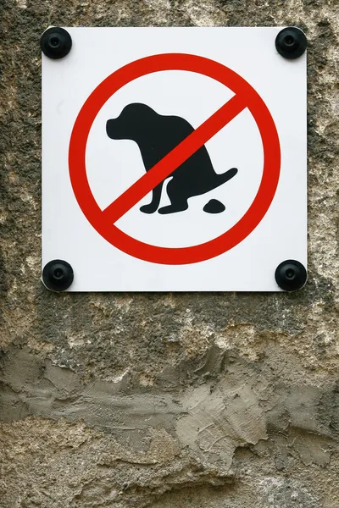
Can I get the width of the no dog pooping sign at column 174, row 160? -> 236mm
Give me the depth of the black bolt cap at column 56, row 42. -> 716mm
I need the width of the black bolt cap at column 56, row 42. -> 24mm
